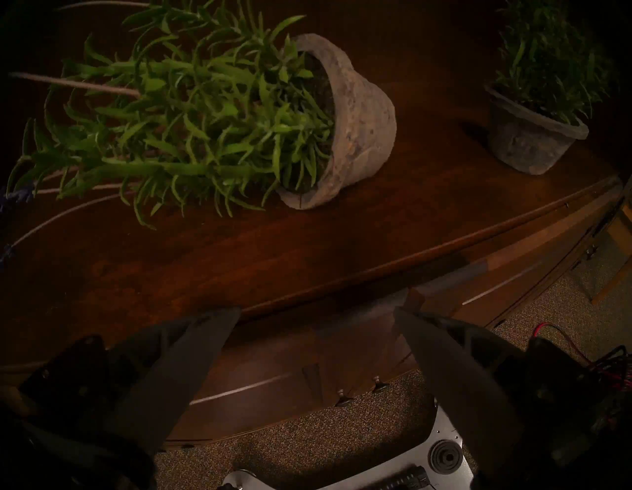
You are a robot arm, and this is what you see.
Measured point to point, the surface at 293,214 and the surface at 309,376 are 5.3 inches apart.
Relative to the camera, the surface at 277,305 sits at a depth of 4.9 inches.
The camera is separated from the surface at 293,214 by 6.3 inches.
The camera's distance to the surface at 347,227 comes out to 6.0 inches.
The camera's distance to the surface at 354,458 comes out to 24.3 inches.
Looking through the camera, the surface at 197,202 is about 6.8 inches away.
